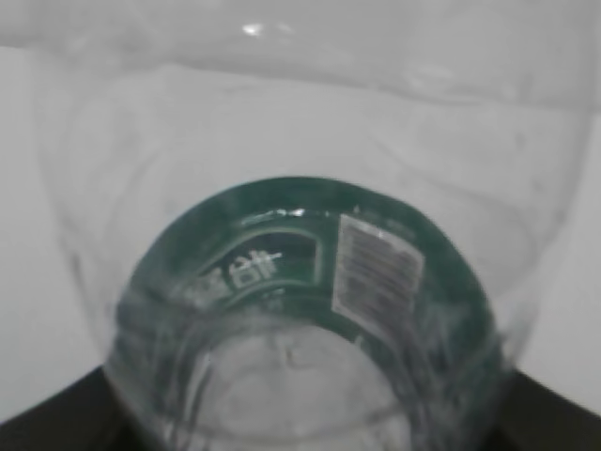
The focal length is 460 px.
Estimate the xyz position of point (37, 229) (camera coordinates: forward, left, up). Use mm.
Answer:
(234, 134, -11)

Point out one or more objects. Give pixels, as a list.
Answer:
- green-labelled bottle (300, 281)

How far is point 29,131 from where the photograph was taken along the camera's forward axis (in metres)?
0.300

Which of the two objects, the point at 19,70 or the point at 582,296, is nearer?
the point at 582,296

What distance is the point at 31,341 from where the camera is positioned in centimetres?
18.6

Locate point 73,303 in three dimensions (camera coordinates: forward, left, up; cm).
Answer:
(20.1, 9.9, -4.1)

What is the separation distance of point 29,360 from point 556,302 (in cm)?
23.4

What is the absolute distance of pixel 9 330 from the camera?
7.45 inches

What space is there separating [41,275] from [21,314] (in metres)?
0.021

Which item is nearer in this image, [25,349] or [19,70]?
[25,349]

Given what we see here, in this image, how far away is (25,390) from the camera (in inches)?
6.72

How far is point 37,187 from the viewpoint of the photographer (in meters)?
0.259

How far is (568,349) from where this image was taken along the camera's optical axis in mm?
204

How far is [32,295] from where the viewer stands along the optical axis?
0.667 ft

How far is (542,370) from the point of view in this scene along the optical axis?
0.195 metres

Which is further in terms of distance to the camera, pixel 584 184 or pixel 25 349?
pixel 584 184

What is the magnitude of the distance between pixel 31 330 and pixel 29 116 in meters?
0.180
